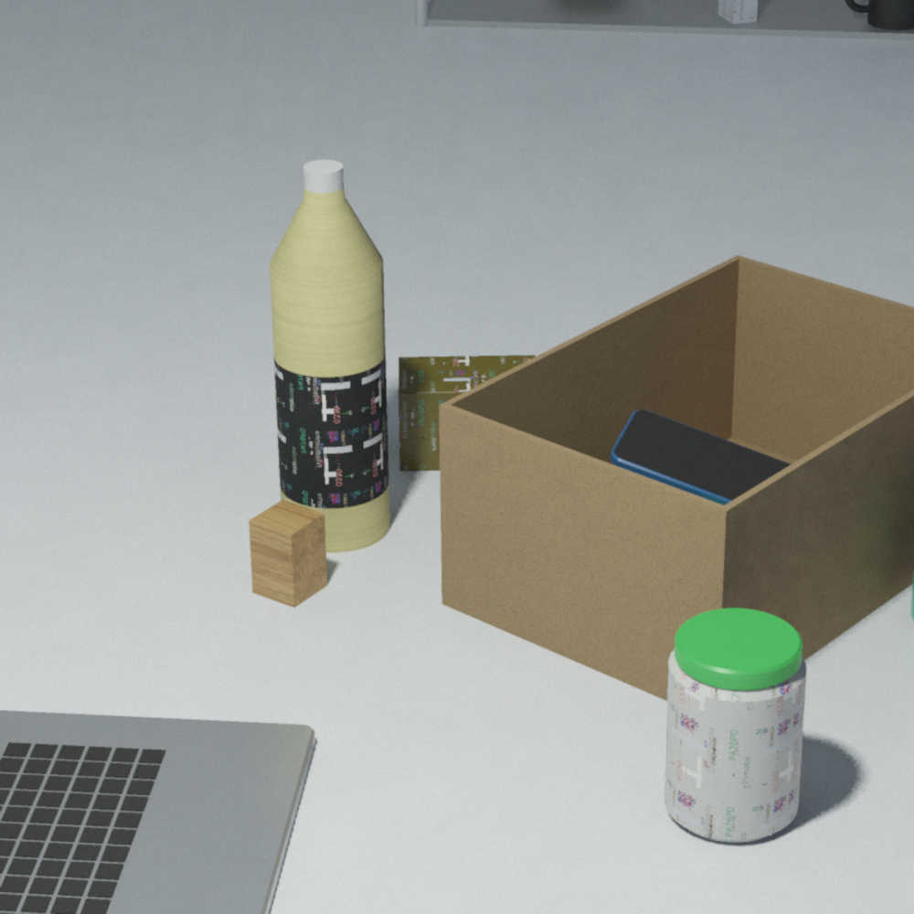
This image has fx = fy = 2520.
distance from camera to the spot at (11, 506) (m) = 2.10
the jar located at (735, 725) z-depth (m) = 1.61
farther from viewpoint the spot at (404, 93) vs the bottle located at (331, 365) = spot at (404, 93)
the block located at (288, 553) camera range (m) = 1.92
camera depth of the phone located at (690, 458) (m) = 1.94
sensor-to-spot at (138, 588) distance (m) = 1.97
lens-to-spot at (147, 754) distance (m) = 1.74
